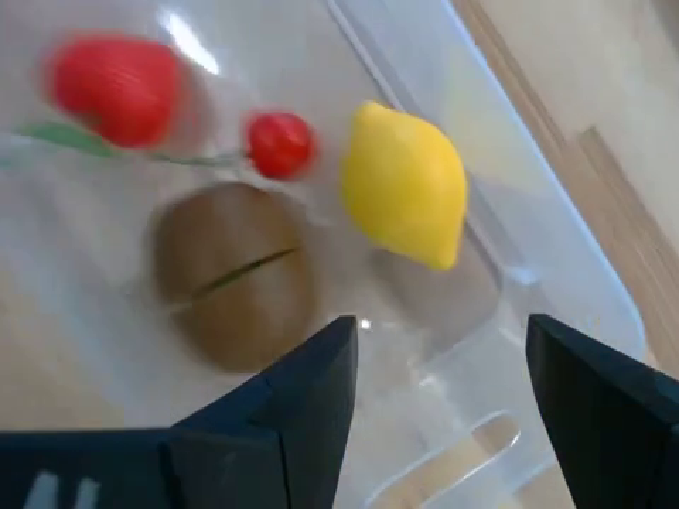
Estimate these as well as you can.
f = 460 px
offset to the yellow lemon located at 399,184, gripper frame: left 12 millimeters, up 24 millimeters, forward 52 millimeters
